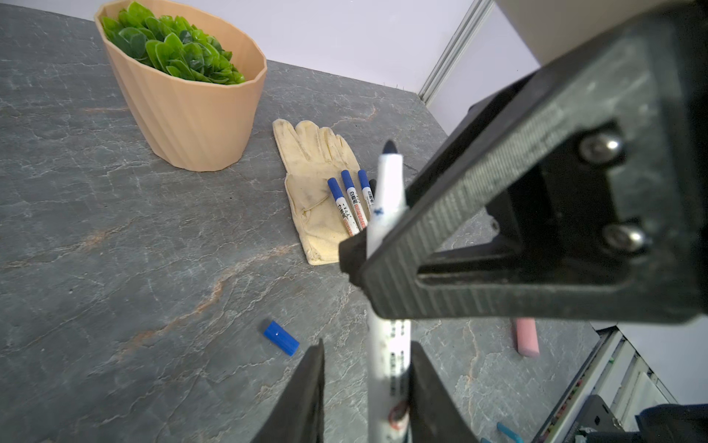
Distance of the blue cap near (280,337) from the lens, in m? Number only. 0.234
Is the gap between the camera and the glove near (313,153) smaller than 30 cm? No.
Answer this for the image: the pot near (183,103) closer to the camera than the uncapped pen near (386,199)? No.
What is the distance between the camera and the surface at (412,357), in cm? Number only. 7.6
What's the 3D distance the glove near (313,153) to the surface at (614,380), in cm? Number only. 61.3
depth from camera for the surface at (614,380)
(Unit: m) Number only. 0.419
